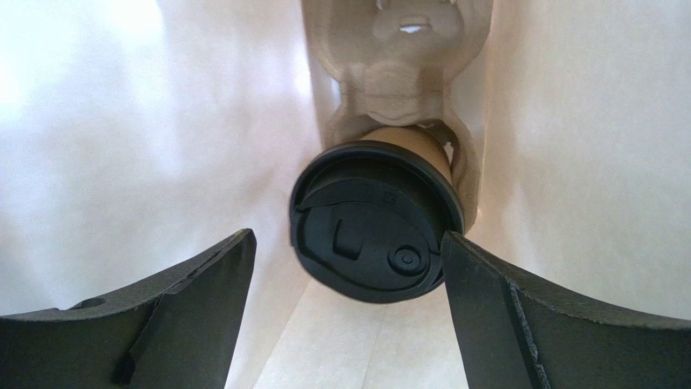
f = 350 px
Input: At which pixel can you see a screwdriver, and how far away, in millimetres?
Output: Can't see any screwdriver.
